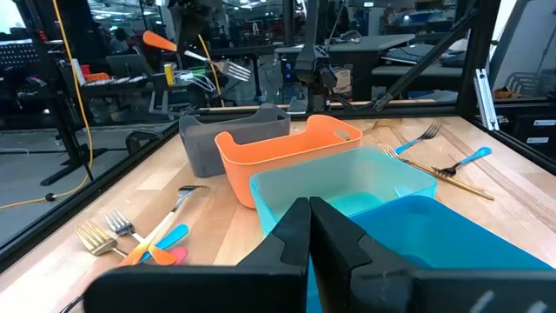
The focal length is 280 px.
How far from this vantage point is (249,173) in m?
0.350

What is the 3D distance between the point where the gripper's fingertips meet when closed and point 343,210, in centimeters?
28.2

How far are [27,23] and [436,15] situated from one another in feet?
11.982

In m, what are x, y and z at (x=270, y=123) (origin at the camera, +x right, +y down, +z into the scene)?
(-0.017, -0.063, 0.491)

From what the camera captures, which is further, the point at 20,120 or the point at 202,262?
the point at 20,120

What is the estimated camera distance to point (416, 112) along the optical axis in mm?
709

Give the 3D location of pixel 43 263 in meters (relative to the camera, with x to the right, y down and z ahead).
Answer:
(-0.275, 0.121, 0.323)

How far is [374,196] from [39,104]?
3.175m

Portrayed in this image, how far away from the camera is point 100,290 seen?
35 mm

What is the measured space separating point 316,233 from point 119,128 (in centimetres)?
430.7

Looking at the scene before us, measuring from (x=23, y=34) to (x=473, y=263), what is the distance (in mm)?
2650

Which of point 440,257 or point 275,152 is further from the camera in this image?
point 275,152

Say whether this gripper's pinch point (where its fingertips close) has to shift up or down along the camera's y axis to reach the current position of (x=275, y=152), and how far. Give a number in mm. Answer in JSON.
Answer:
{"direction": "up", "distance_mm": 31}

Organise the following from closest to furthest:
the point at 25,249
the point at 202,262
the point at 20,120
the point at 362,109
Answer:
the point at 202,262 < the point at 25,249 < the point at 362,109 < the point at 20,120

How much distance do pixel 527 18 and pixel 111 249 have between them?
5.020 ft

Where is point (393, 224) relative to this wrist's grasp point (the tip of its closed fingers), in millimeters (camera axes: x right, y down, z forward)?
(102, 46, 169)

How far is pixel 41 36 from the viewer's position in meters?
1.846

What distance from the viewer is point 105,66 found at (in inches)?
92.88

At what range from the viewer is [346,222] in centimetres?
8.1

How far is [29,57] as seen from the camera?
1914 millimetres

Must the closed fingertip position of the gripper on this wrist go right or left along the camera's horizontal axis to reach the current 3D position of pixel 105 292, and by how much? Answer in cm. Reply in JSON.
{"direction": "left", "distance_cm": 3.2}

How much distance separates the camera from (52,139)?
137.35 inches

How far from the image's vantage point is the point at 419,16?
9.988 ft

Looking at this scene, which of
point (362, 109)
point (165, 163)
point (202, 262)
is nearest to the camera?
point (202, 262)

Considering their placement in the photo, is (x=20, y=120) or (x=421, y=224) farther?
(x=20, y=120)

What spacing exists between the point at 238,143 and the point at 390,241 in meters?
0.292

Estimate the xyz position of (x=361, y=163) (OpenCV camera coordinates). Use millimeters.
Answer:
(115, 7, 396)
